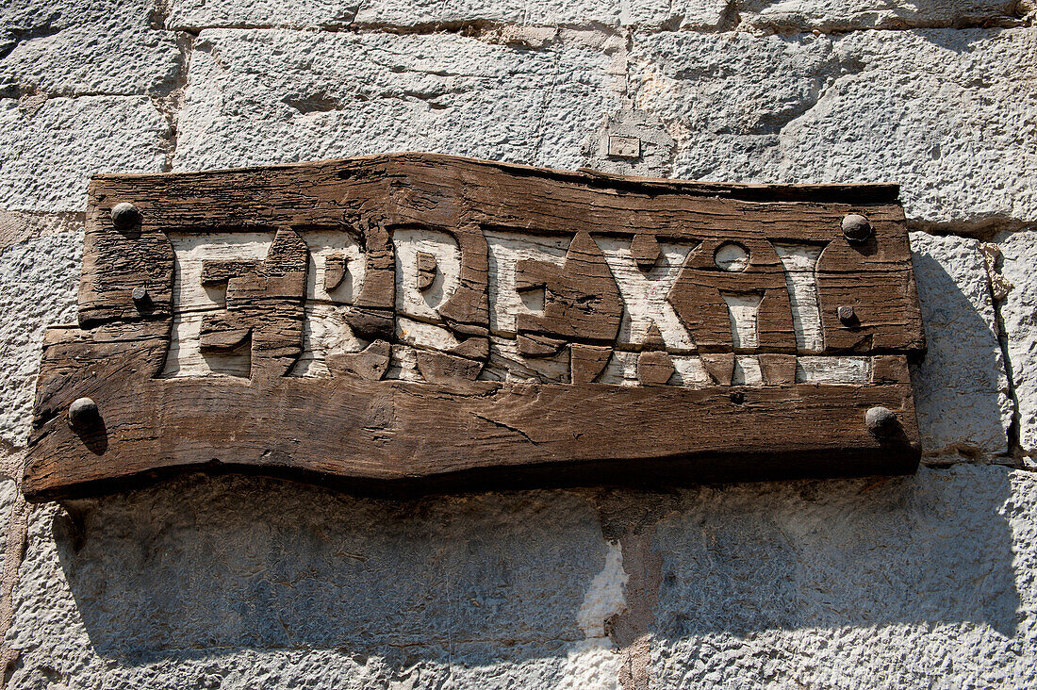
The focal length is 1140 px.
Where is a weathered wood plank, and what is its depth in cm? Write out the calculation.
Position in the image: (478, 328)
Endpoints: (49, 334), (920, 321)
Apparent size = √((920 − 49)² + (334 − 321)²) = 871 px
True size ≈ 74.2 cm
Depth = focal length × true size / apparent size = 1140 × 74.2 / 871 = 97.1 cm
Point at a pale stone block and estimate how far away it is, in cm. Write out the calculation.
Position in the image: (386, 99)
Endpoints: (184, 99), (616, 99)
Apparent size = 616 − 184 = 432 px
True size ≈ 42.6 cm
Depth = focal length × true size / apparent size = 1140 × 42.6 / 432 = 112.4 cm
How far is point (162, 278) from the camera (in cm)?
97.7
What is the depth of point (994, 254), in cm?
106.8
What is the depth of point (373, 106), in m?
1.12
